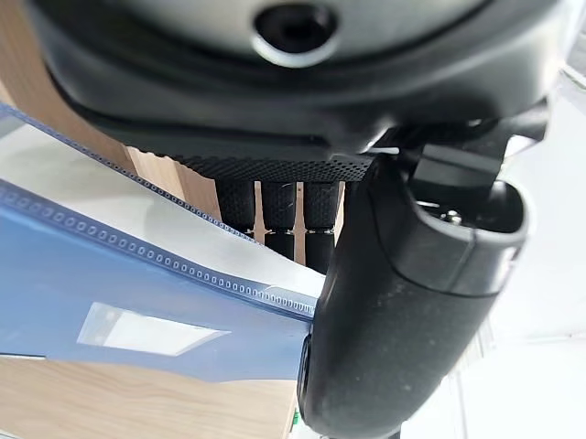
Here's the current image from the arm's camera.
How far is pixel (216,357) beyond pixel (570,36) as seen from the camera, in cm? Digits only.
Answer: 9.5
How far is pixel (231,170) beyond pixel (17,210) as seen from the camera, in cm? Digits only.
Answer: 4.8
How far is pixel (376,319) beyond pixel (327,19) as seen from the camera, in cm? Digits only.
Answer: 2.5
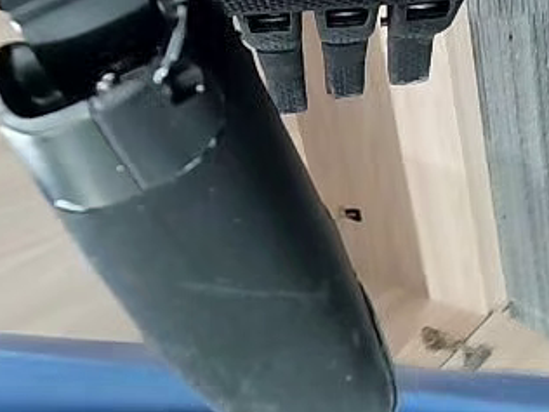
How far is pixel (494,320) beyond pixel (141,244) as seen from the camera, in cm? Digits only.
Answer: 74.3
